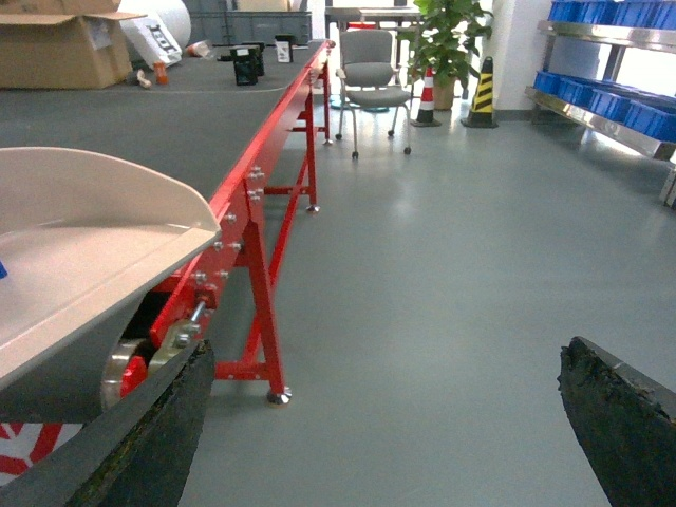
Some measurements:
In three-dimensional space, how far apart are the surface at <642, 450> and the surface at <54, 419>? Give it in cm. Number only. 47.9
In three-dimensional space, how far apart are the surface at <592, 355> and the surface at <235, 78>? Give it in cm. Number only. 197.0
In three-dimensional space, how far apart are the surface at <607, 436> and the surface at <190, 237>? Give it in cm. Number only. 29.4
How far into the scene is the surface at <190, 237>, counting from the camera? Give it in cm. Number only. 31.6
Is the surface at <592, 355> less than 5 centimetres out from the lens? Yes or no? no
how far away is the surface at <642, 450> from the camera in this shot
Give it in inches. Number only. 2.9
